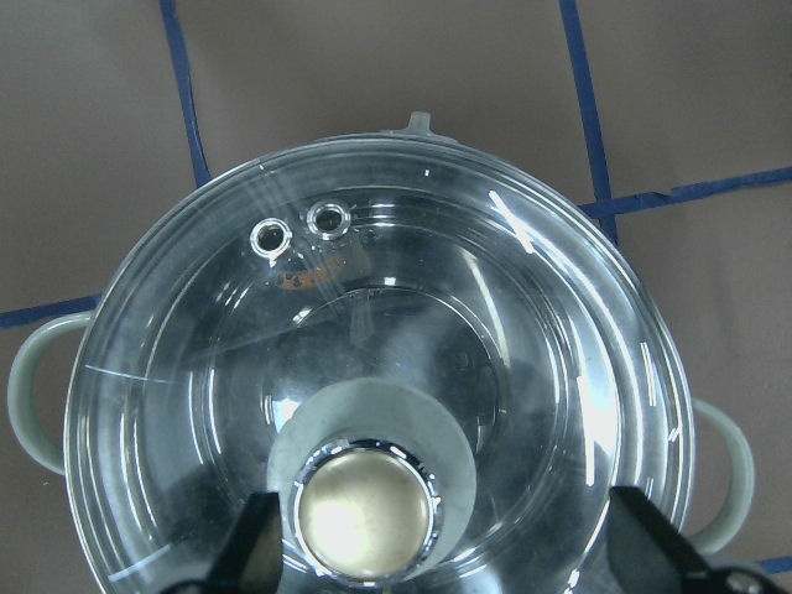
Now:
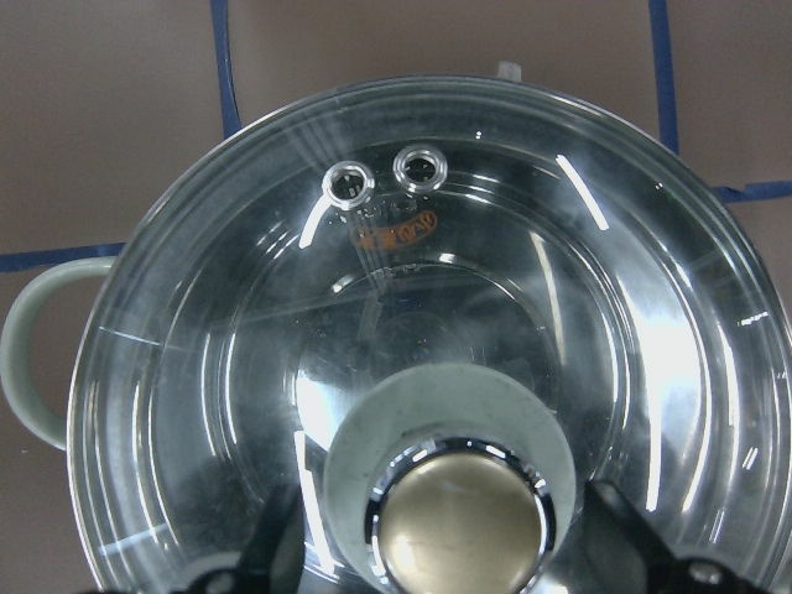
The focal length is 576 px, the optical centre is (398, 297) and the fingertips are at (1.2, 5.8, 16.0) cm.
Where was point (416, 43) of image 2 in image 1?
[355, 93]
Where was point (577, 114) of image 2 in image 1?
[465, 159]
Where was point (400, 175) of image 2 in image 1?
[312, 226]
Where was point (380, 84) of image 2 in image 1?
[292, 152]
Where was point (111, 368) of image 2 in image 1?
[98, 404]
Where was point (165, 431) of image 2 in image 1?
[153, 450]
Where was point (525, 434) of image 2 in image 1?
[428, 432]
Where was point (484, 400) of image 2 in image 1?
[392, 406]
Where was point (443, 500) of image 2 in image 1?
[348, 489]
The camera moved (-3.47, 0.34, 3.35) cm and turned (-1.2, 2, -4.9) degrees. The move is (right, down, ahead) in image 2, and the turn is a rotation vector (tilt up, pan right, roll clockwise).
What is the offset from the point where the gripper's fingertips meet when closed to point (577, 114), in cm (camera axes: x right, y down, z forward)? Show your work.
In image 1: (465, 159)
Lens distortion: small
With the camera's turn undone = (465, 159) rotated by (1.2, -2, 4.9) degrees = (457, 152)
Disparity in x = 457 - 577 = -120 px
Pixels from centre = 457 - 398 = 59 px
Depth = (focal length * move right - pixels from centre * move ahead) / disparity = (576 * (-3.47) - 59 * 3.35) / (-120) = (-1998.72 - 197.65) / (-120) = -2196.37 / (-120) = 18.3 cm
Right of the camera = (x - centre x) * depth / focal length = (577 - 398) * 18.3 / 576 = 5.7 cm
Down from the camera = (y - centre y) * depth / focal length = (114 - 297) * 18.3 / 576 = -5.8 cm
Offset = (right, down, depth) - fingertips = (5.7, -5.8, 18.3) - (1.2, 5.8, 16.0) = (4.5, -11.6, 2.3) cm
Between the fingers? no
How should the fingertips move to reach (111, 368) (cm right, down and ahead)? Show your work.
In image 1: (98, 404)
Lens distortion: small
With the camera's turn undone = (98, 404) rotated by (1.2, -2, 4.9) degrees = (65, 366)
Disparity in x = 65 - 111 = -46 px
Pixels from centre = 65 - 398 = -333 px
Depth = (focal length * move right - pixels from centre * move ahead) / disparity = (576 * (-3.47) - (-333) * 3.35) / (-46) = (-1998.72 - (-1115.55)) / (-46) = -883.17 / (-46) = 19.2 cm
Right of the camera = (x - centre x) * depth / focal length = (111 - 398) * 19.2 / 576 = -9.6 cm
Down from the camera = (y - centre y) * depth / focal length = (368 - 297) * 19.2 / 576 = 2.4 cm
Offset = (right, down, depth) - fingertips = (-9.6, 2.4, 19.2) - (1.2, 5.8, 16.0) = (-10.8, -3.4, 3.2) cm
Between the fingers? no
